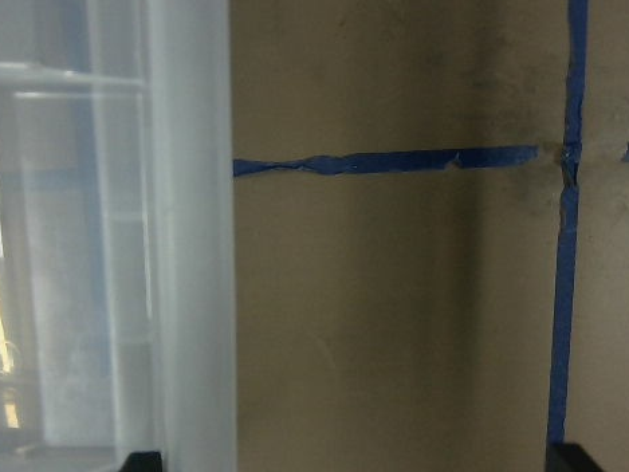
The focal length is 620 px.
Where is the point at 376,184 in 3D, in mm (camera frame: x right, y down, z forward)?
(31, -26, 313)

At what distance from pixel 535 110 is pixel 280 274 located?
151 millimetres

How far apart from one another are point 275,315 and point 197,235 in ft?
0.466

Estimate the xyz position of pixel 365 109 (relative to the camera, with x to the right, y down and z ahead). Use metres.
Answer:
(0.025, -0.062, 0.306)

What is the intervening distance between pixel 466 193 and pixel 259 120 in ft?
0.362

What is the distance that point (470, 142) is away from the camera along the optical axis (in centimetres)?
31.3

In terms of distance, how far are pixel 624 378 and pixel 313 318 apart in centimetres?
17.7

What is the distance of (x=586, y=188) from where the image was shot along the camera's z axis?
32.2cm

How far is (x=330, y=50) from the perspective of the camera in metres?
0.298

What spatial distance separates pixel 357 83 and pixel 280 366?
0.150 m

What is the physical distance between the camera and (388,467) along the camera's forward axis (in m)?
0.346

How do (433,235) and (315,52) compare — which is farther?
(433,235)

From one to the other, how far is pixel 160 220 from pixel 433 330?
186 mm

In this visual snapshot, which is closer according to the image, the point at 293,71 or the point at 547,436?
the point at 293,71

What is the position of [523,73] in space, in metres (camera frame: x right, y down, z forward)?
(0.103, -0.080, 0.307)

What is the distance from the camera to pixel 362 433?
0.341 m

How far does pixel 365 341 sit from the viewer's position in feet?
1.083

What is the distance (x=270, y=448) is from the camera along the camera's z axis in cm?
33.9

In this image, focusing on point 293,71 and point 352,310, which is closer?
point 293,71

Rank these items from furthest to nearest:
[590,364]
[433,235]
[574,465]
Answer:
[590,364] > [433,235] > [574,465]

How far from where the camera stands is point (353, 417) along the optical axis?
339 mm

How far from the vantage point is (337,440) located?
341 mm

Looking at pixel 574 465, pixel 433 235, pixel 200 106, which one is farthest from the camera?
pixel 433 235
